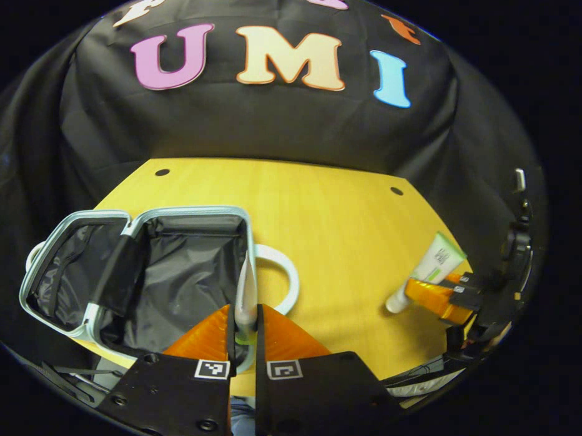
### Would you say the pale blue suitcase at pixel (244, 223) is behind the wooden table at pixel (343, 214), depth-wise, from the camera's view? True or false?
False

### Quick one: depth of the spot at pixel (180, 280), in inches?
11.1 in

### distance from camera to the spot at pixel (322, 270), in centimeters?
36.9 cm

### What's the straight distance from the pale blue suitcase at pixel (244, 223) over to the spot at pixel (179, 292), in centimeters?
17.8 cm

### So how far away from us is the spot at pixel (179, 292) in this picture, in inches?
10.5 in

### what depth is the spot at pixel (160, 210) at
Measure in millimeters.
327 mm

